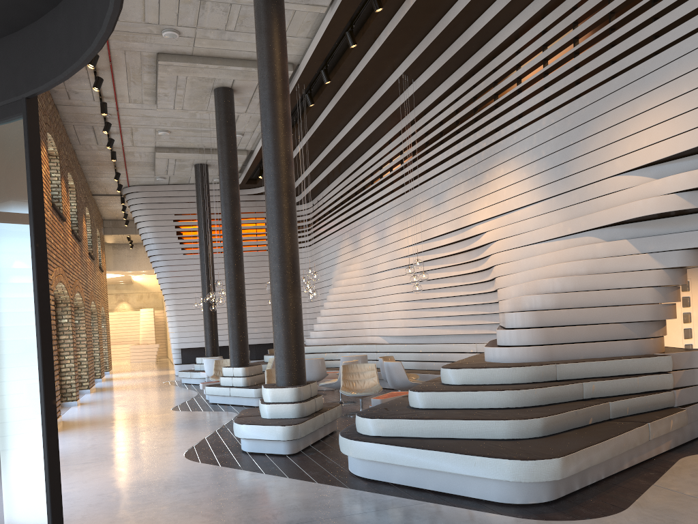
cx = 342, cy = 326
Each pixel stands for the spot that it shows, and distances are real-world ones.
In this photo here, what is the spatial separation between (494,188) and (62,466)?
6.86 metres

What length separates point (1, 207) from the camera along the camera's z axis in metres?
2.65

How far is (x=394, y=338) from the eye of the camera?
13.2 meters

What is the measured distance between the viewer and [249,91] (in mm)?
11627

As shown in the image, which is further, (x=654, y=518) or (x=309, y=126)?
(x=309, y=126)

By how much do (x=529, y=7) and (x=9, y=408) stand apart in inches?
308

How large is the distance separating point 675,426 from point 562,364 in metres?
1.21

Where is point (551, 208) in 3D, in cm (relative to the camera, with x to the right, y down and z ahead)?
(269, -152, 772)

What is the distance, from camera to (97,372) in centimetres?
1912

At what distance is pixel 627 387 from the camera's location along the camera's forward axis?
5921 mm

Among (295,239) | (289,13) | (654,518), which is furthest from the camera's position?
(289,13)

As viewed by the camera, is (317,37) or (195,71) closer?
(317,37)

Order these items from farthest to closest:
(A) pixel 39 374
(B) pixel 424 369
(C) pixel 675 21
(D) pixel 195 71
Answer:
(B) pixel 424 369 > (D) pixel 195 71 > (C) pixel 675 21 > (A) pixel 39 374

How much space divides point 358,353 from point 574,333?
311 inches

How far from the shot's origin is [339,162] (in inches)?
589

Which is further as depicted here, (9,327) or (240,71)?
(240,71)

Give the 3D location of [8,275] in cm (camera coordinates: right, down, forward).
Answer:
(-147, -23, 265)

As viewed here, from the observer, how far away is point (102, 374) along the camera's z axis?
19673 millimetres

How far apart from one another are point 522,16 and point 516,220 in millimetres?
2660

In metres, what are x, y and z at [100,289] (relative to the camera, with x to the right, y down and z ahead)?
(-8.40, -1.30, 20.92)

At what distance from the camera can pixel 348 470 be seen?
230 inches

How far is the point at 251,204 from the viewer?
19676 mm

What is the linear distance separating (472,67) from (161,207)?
12604 millimetres
